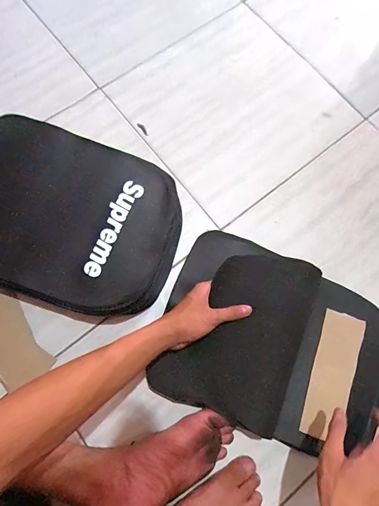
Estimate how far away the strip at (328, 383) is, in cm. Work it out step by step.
Edges: (347, 315), (317, 439)
Real size ~ 19.9 cm
Size in the image = sqrt((347 - 317)**2 + (439 - 315)**2) = 128 px
Focal length ~ 330 px
Depth = focal length * real size / size in the image = 330 * 19.9 / 128 = 51.3 cm
